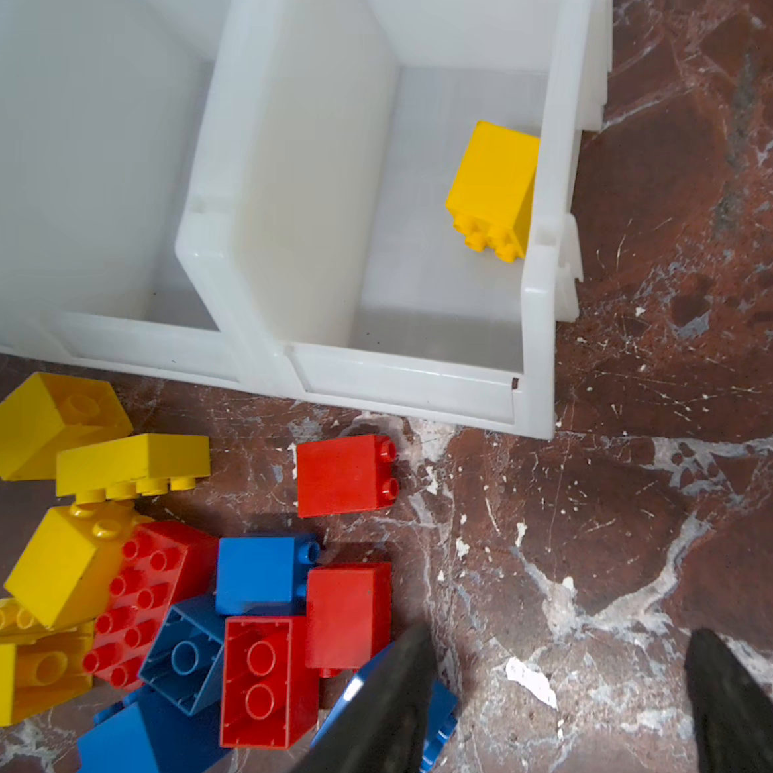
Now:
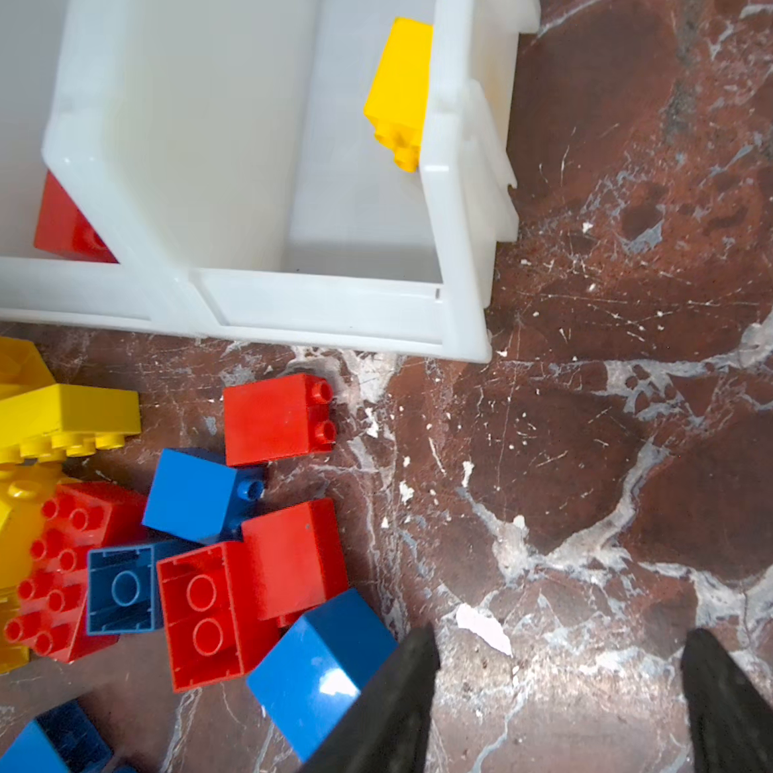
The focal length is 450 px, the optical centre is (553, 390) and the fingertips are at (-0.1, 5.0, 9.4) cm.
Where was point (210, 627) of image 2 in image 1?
[263, 693]
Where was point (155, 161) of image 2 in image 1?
[267, 251]
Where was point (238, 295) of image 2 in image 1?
[326, 368]
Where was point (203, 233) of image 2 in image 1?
[296, 309]
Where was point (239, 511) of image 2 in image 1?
[302, 577]
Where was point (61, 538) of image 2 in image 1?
[139, 577]
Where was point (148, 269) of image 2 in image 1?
[248, 341]
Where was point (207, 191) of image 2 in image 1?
[302, 270]
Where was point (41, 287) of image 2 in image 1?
[138, 345]
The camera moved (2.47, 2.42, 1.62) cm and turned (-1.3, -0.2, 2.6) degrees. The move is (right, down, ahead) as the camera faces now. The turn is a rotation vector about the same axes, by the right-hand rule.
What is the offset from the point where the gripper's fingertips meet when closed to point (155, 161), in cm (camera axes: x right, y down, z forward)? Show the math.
Same point in image 1: (267, 251)
Lens distortion: small
Corrected for the turn = (267, 251) rotated by (1.3, 0.2, -2.6) degrees = (261, 253)
Shift in x = 261 - 155 = 106 px
Pixels from centre = 261 - 553 = -292 px
Depth = (focal length * move right - pixels from centre * move ahead) / shift = (450 * 2.47 - (-292) * 1.62) / 106 = (1111.5 - (-473.04)) / 106 = 1584.54 / 106 = 14.9 cm
Right of the camera ≈ -13.2 cm
Down from the camera ≈ -7.1 cm
From the fingertips = (right, down, depth) - fingertips = (-13.2, -7.1, 14.9) - (-0.1, 5.0, 9.4) = (-13.1, -12.1, 5.5) cm
Would the fingertips close on that exact spot? no
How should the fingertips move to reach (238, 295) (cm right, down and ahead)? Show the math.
Same point in image 1: (326, 368)
Lens distortion: small
Corrected for the turn = (326, 368) rotated by (1.3, 0.2, -2.6) degrees = (327, 368)
Shift in x = 327 - 238 = 89 px
Pixels from centre = 327 - 553 = -226 px
Depth = (focal length * move right - pixels from centre * move ahead) / shift = (450 * 2.47 - (-226) * 1.62) / 89 = (1111.5 - (-366.12)) / 89 = 1477.62 / 89 = 16.6 cm
Right of the camera ≈ -11.6 cm
Down from the camera ≈ -3.3 cm
From the fingertips = (right, down, depth) - fingertips = (-11.6, -3.3, 16.6) - (-0.1, 5.0, 9.4) = (-11.5, -8.3, 7.2) cm
Would the fingertips close on that exact spot? no
